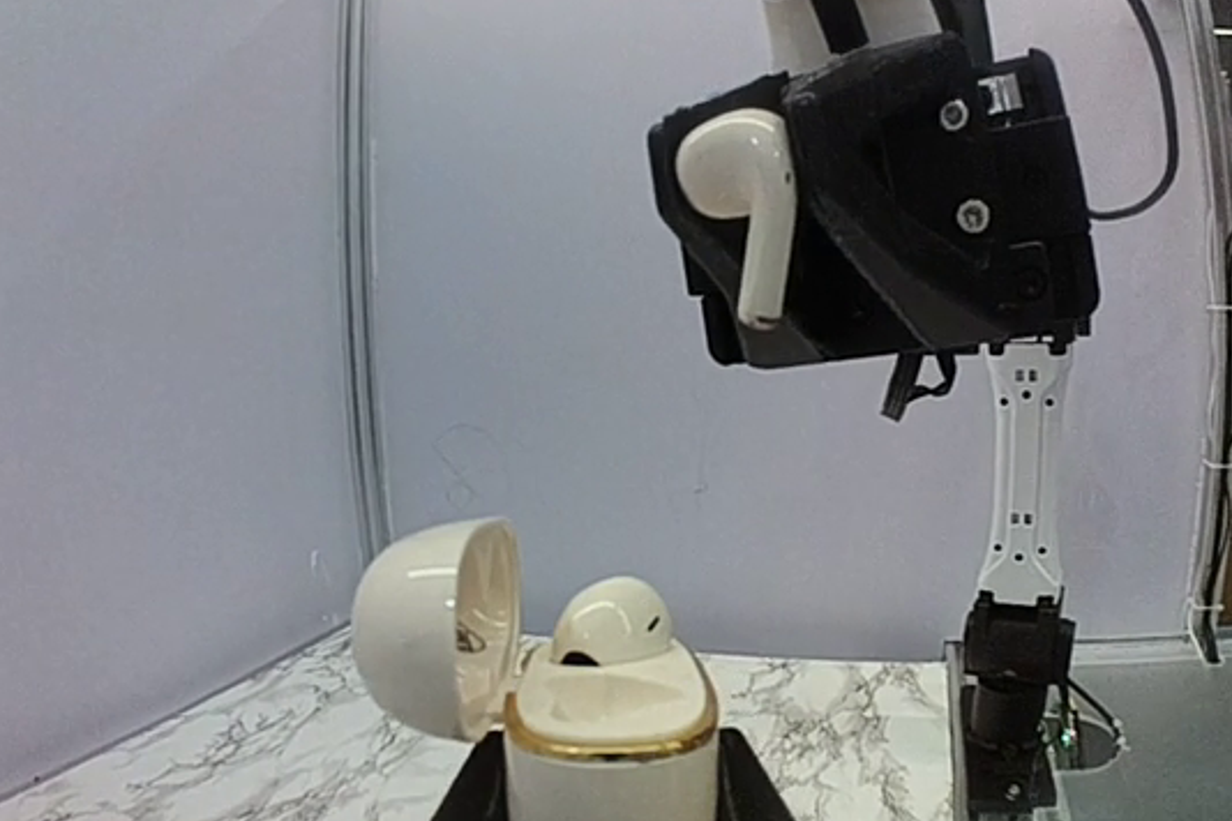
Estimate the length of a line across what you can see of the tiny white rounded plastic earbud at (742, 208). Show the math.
True size ≈ 3.0 cm
Opposite edges: (724, 116), (766, 328)
Size in the image = √((766 − 724)² + (328 − 116)²) = 216 px
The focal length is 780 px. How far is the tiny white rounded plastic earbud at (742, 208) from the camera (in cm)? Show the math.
Depth = focal length × true size / size in the image = 780 × 3.0 / 216 = 10.8 cm
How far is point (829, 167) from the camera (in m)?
0.101
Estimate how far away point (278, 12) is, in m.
0.853
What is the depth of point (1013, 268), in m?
0.148
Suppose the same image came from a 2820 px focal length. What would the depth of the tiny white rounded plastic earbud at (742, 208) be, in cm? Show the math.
Depth = focal length × true size / size in the image = 2820 × 3.0 / 216 = 39.2 cm
